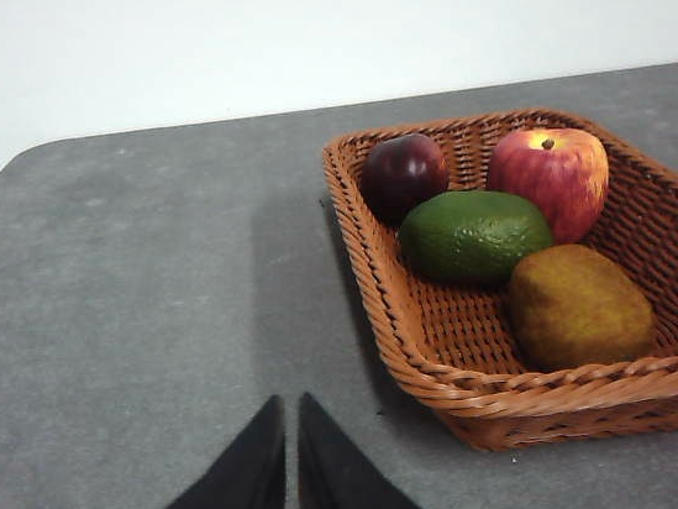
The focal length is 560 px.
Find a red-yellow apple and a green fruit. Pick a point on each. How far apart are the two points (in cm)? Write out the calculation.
Red-yellow apple: pixel (552, 167), depth ≈ 32.6 cm
Green fruit: pixel (464, 237), depth ≈ 30.7 cm
Offset in the image plane ≈ 7.0 cm
Depth offset = 32.6 - 30.7 = 1.9 cm
Straight-line distance = sqrt(offset in the image plane^2 + depth offset^2) = sqrt(7.0^2 + 1.9^2) = 7.3 cm
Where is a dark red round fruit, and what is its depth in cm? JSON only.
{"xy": [404, 171], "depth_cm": 37.6}
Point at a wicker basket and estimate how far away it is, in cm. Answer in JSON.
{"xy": [446, 344], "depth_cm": 29.5}
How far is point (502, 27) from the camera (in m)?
0.68
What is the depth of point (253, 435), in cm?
10.1
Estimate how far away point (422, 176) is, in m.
0.38
